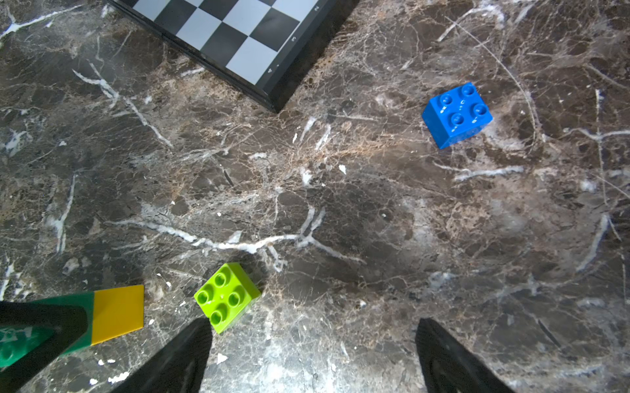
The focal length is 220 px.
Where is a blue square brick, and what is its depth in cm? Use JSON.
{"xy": [456, 115], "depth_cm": 15.8}
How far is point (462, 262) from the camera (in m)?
0.157
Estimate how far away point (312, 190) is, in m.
0.183
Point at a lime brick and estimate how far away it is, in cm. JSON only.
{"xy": [227, 298], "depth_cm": 15.3}
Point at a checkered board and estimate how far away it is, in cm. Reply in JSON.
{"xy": [221, 30], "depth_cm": 19.3}
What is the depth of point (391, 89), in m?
0.191
